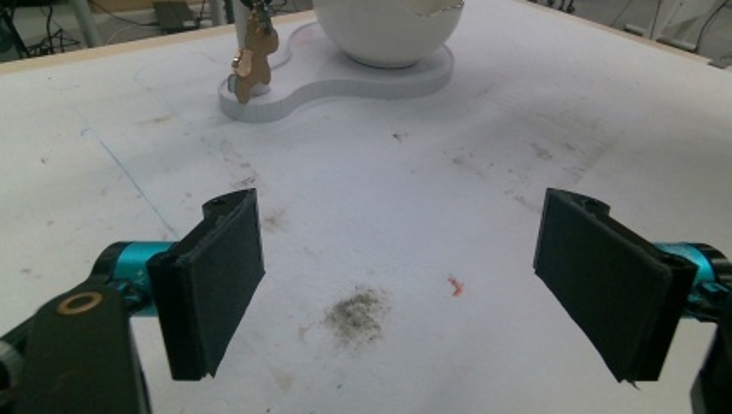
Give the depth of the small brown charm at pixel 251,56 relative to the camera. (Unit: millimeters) 259 millimeters
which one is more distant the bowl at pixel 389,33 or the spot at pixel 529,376 the bowl at pixel 389,33
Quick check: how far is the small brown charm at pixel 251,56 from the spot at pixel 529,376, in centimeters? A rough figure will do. 25 centimeters
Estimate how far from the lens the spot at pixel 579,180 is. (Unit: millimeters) 277 millimeters
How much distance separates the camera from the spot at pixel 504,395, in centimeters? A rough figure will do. 16 centimeters
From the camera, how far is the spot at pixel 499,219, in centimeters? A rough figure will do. 24 centimeters
